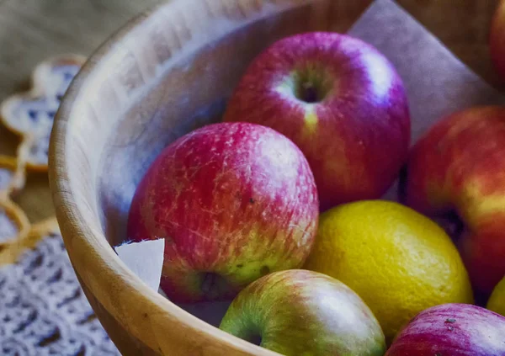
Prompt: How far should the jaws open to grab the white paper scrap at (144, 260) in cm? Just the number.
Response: 1.7

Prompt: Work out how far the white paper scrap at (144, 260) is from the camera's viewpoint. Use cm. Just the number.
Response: 32.0

